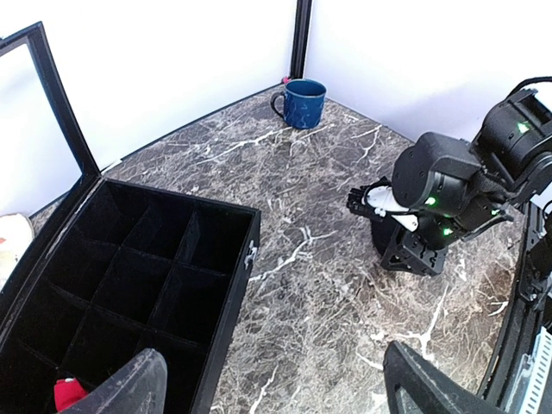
Measured from the camera, the farther of the spot at [489, 103] and the spot at [335, 295] is the spot at [489, 103].
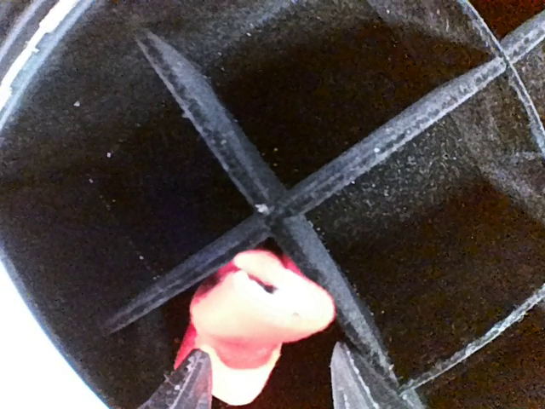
Measured from the camera, the farther of the spot at [343, 178] and the spot at [116, 95] is the spot at [116, 95].
